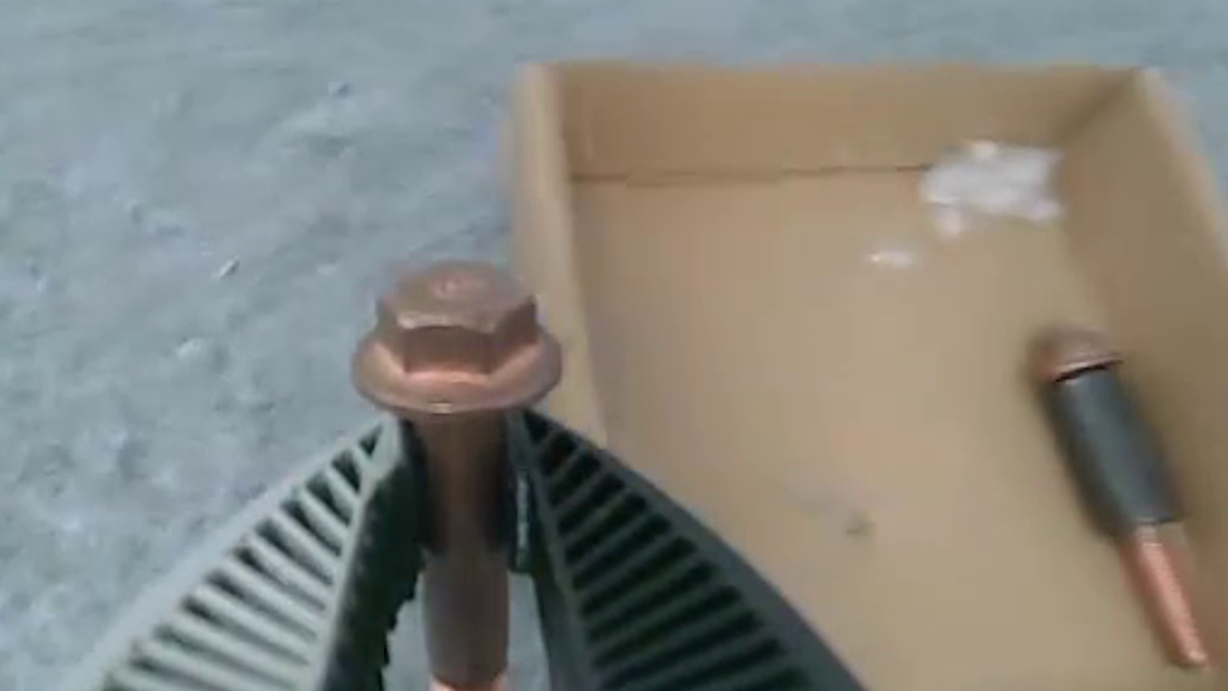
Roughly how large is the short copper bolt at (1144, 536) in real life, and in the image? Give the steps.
Real size ~ 7.6 cm
Edges: (1061, 330), (1198, 668)
Size in the image = sqrt((1198 - 1061)**2 + (668 - 330)**2) = 365 px
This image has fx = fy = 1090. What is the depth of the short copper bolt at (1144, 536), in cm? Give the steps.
Distance = focal length * real size / size in the image = 1090 * 7.6 / 365 = 22.7 cm
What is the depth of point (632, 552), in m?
0.102
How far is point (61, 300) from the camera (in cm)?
24.0
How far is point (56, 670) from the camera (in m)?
0.205
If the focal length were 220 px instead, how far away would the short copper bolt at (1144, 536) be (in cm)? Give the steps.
Distance = focal length * real size / size in the image = 220 * 7.6 / 365 = 4.6 cm
